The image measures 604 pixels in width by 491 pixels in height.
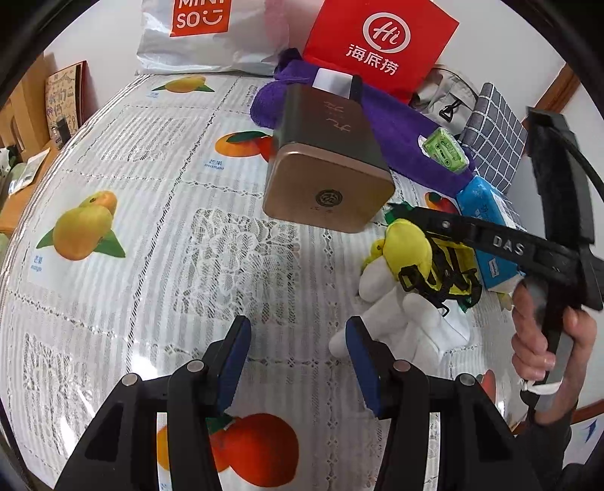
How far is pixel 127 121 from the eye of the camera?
16.8 cm

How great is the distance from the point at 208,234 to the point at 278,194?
5.4 cm

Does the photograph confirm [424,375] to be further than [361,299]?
No

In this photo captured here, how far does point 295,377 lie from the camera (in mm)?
124

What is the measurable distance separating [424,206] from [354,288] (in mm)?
163

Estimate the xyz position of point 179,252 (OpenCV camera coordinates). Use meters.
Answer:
(-0.076, -0.007, 0.135)

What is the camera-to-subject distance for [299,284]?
15.1 cm

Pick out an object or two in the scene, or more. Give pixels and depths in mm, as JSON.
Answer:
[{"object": "bronze-ended box", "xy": [328, 193], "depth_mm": 144}, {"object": "tabletop", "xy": [151, 212], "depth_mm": 140}, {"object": "yellow plush toy", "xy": [412, 251], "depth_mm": 148}]

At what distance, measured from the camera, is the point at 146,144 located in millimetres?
163

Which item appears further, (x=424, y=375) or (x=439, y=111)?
(x=439, y=111)

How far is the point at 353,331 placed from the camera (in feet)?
0.346

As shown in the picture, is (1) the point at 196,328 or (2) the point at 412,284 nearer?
(1) the point at 196,328

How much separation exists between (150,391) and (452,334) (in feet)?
0.617

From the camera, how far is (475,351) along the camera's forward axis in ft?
0.582

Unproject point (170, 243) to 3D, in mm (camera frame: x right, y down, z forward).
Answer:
(-84, -12, 135)

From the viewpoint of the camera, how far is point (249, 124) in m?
0.212

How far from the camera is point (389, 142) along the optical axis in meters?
0.223

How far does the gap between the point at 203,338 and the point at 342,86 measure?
0.336 meters
